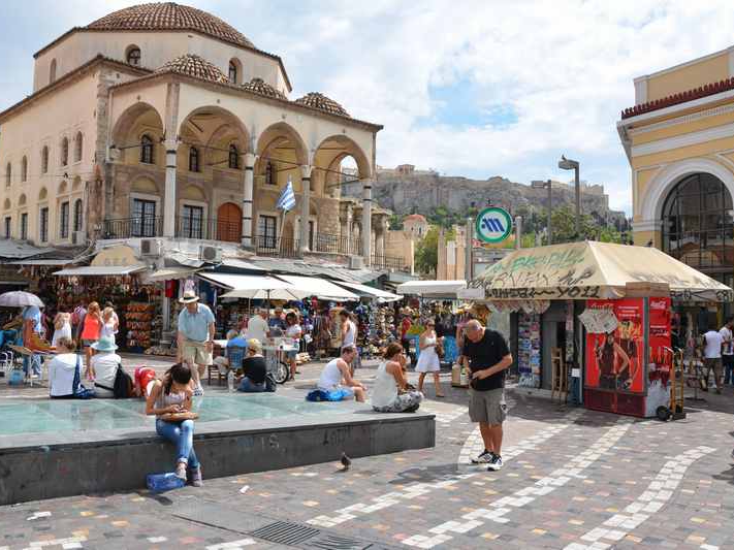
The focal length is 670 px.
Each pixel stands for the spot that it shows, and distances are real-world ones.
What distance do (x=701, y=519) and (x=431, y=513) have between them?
226 cm

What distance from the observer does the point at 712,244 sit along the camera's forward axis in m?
19.7

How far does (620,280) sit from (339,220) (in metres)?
23.8

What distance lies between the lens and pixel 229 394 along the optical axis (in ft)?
33.1

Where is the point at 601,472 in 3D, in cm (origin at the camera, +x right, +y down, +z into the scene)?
(255, 214, 729)

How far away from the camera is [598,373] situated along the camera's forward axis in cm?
1186

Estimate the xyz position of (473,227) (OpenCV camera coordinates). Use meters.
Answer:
(2.98, -1.33, 18.72)

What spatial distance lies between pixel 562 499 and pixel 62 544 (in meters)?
4.20

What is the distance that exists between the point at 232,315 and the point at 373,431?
13.0 metres

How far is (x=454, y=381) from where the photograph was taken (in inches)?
583

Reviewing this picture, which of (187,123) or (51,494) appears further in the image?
(187,123)

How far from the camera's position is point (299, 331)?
1655 cm

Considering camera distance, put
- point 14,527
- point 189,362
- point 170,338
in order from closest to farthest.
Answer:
point 14,527, point 189,362, point 170,338

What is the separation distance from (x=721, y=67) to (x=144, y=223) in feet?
67.1

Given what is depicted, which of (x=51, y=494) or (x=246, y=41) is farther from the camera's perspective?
(x=246, y=41)

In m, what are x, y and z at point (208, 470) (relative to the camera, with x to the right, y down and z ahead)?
(-1.55, 1.91, 6.47)

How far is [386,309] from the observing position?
80.8ft

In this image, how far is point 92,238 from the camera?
24664mm

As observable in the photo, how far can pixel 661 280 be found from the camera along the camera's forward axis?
41.2 feet

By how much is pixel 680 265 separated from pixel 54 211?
79.5 feet

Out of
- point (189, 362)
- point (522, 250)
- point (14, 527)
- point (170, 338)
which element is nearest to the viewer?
point (14, 527)

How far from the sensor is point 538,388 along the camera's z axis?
1373 centimetres
